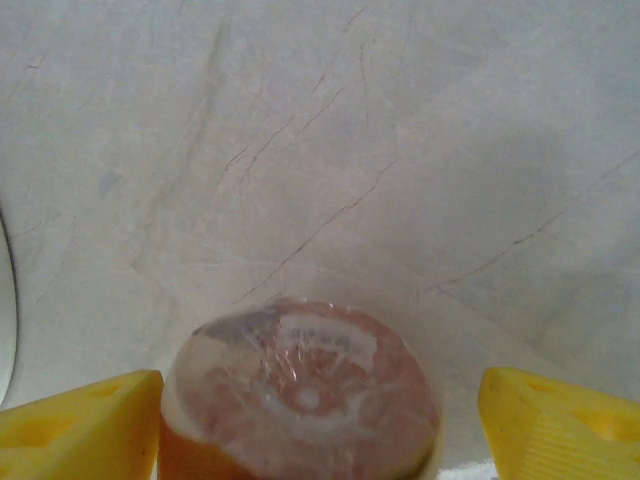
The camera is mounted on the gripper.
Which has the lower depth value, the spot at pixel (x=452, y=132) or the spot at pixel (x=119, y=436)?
The spot at pixel (x=119, y=436).

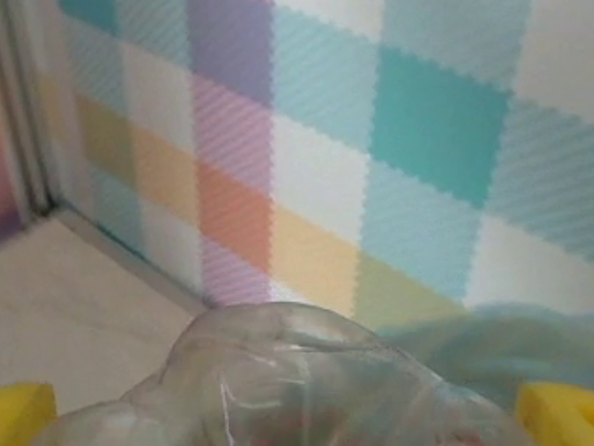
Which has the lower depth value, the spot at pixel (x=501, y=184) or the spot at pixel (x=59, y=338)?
The spot at pixel (x=501, y=184).

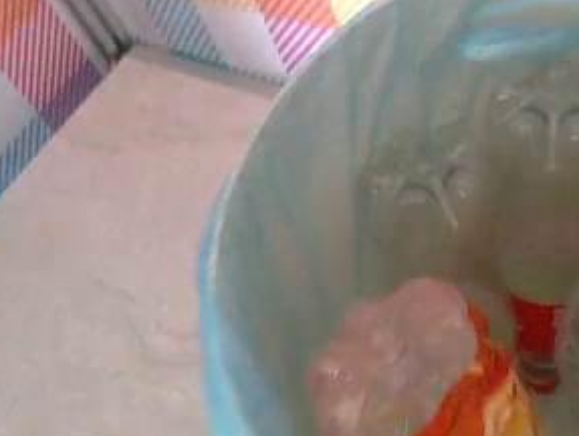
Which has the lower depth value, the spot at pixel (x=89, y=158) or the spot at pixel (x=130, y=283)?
The spot at pixel (x=130, y=283).

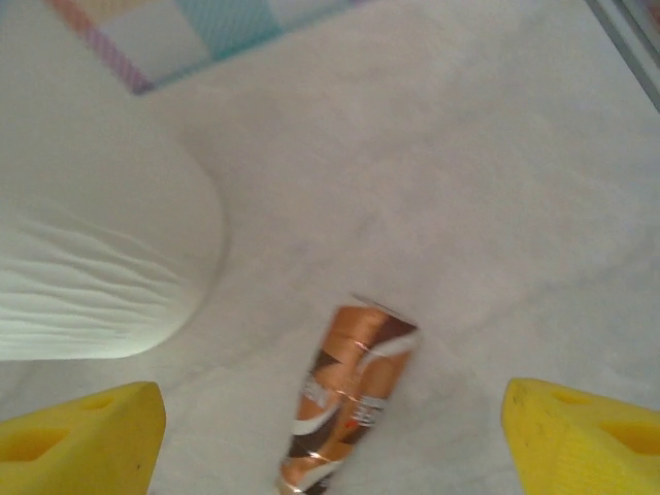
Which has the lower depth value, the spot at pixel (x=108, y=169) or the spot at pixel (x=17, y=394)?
The spot at pixel (x=108, y=169).

